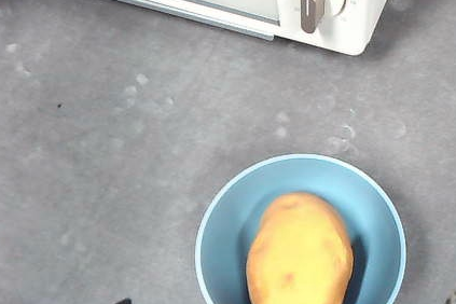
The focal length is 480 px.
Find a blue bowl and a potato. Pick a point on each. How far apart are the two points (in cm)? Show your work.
Blue bowl: pixel (219, 274), depth: about 29.5 cm
Potato: pixel (300, 264), depth: about 27.3 cm
Difference across the image: about 4.9 cm
Depth difference = 29.5 - 27.3 = 2.2 cm
Distance = sqrt(difference across the image^2 + depth difference^2) = sqrt(4.9^2 + 2.2^2) = 5.4 cm
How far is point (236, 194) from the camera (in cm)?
30.6
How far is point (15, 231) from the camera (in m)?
0.35
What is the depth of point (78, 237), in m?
0.35
